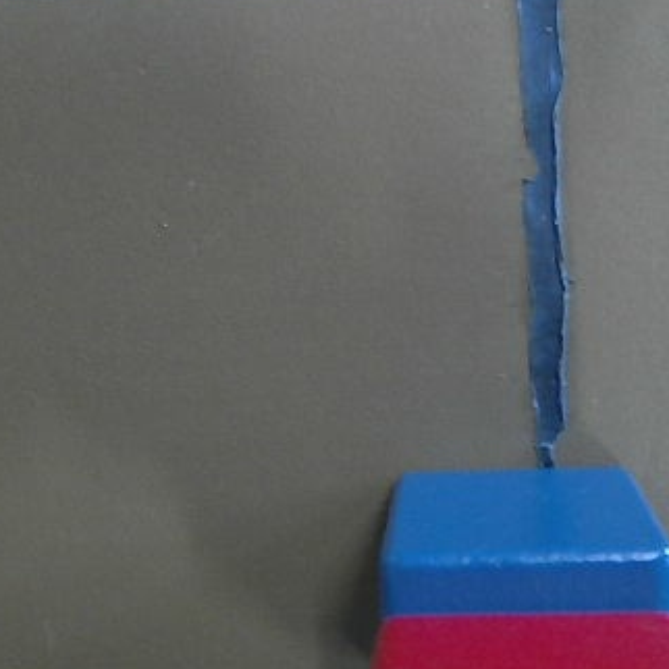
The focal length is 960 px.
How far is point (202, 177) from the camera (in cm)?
20.4
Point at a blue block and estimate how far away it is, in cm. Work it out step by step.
Location: (518, 541)
Edge pixels: (384, 543), (666, 539)
Size in pixels = sqrt((666 - 384)^2 + (543 - 539)^2) = 282 px
True size: about 4.8 cm
Depth = focal length * true size / size in pixels = 960 * 4.8 / 282 = 16.3 cm
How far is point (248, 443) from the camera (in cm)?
20.8
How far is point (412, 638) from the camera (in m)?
0.151
